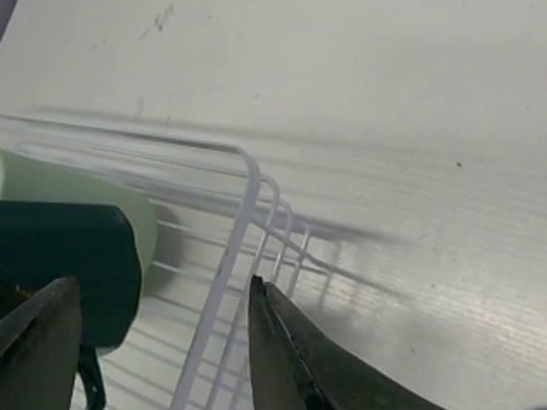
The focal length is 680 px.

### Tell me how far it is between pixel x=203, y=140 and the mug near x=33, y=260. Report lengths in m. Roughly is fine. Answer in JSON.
{"estimate_m": 0.23}

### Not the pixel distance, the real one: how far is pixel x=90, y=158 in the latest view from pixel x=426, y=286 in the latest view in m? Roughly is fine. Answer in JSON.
{"estimate_m": 0.32}

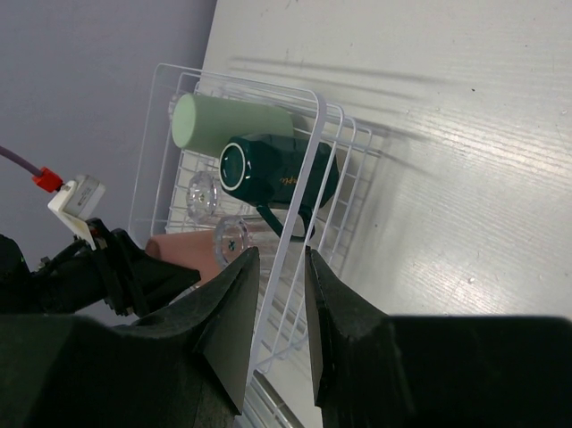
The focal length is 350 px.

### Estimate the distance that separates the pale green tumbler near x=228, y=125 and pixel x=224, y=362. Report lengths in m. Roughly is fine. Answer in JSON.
{"estimate_m": 0.34}

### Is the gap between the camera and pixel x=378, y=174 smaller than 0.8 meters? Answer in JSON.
{"estimate": true}

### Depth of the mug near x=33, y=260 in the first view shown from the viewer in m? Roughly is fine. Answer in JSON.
{"estimate_m": 0.31}

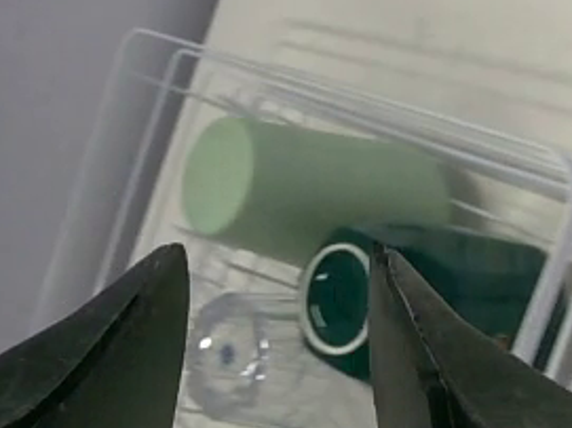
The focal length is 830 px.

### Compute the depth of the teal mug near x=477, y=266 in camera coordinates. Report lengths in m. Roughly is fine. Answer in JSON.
{"estimate_m": 0.36}

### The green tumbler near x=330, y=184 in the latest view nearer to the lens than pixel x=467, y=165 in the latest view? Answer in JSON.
{"estimate": true}

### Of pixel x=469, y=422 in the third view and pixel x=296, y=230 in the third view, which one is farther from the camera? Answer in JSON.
{"estimate": "pixel x=296, y=230 in the third view"}

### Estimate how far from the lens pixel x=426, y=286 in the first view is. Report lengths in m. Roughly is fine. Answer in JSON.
{"estimate_m": 0.40}

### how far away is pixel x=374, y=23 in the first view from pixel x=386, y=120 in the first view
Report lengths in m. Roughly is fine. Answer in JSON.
{"estimate_m": 0.08}

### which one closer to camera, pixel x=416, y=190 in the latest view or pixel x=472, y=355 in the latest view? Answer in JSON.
{"estimate": "pixel x=472, y=355 in the latest view"}

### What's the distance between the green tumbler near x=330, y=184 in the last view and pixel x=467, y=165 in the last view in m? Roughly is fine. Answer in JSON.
{"estimate_m": 0.11}

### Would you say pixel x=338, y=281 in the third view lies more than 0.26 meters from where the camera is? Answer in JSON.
{"estimate": true}

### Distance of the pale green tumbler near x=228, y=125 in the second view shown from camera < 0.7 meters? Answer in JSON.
{"estimate": true}

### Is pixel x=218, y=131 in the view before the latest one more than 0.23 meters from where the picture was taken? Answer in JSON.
{"estimate": true}

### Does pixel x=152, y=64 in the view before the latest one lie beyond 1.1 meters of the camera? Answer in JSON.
{"estimate": false}

